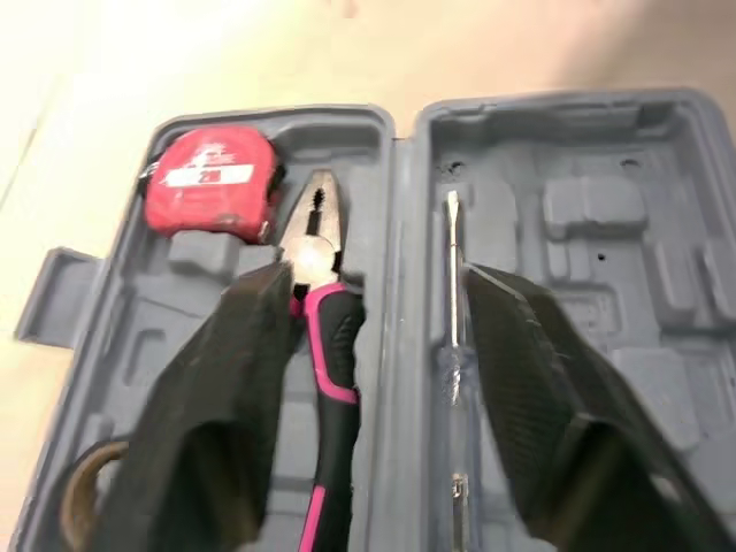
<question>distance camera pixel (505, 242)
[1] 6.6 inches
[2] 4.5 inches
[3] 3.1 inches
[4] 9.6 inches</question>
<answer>[1]</answer>
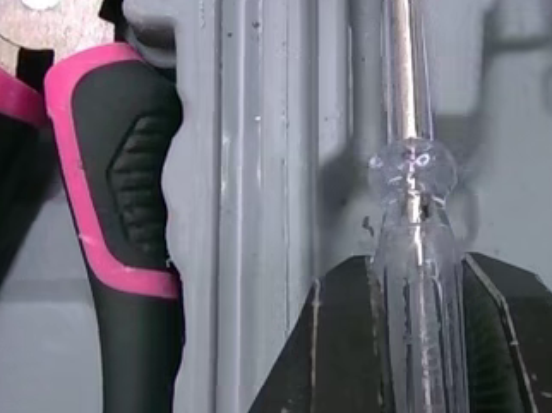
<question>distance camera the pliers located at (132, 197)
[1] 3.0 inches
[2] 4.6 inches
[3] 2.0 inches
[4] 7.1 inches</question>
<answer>[2]</answer>
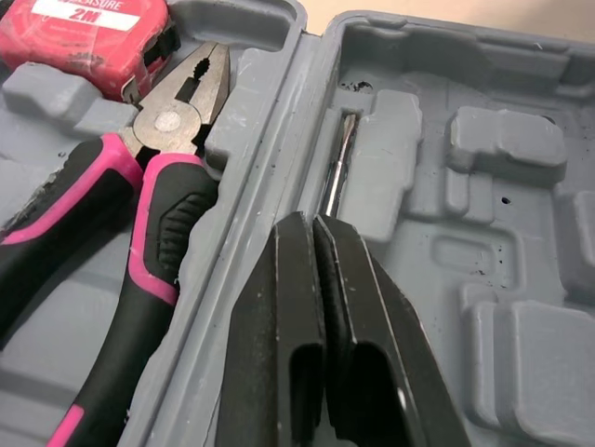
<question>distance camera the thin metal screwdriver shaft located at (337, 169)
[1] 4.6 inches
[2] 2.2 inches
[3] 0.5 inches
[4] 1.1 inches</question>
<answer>[1]</answer>
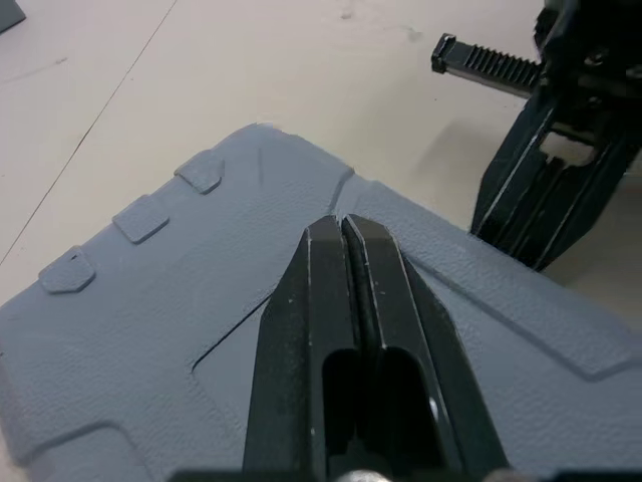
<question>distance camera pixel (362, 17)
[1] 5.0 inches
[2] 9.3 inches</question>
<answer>[2]</answer>
